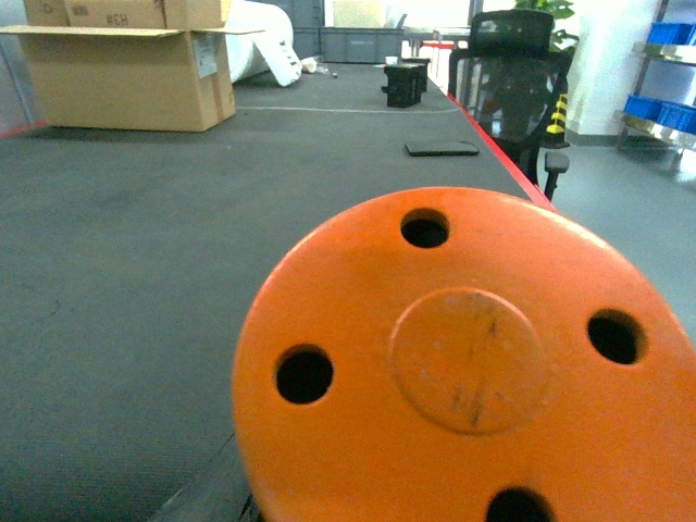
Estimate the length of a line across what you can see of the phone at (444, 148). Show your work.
Real size ≈ 17.8 cm
Edges: (406, 148), (477, 148)
Apparent size = 477 - 406 = 71 px
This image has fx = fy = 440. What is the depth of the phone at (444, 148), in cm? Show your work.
Depth = focal length · real size / apparent size = 440 · 17.8 / 71 = 110.3 cm
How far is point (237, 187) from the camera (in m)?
0.837
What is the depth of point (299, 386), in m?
0.077
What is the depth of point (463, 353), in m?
0.066
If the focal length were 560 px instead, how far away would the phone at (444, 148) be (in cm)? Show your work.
Depth = focal length · real size / apparent size = 560 · 17.8 / 71 = 140.4 cm
